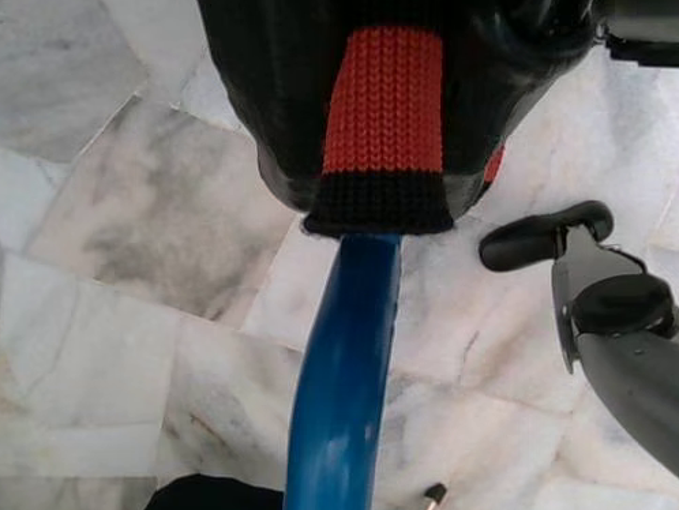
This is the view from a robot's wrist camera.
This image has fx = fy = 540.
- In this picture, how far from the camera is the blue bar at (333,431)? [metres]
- 0.067m
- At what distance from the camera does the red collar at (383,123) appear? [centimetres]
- 5.7cm
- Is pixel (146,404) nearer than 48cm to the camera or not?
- no
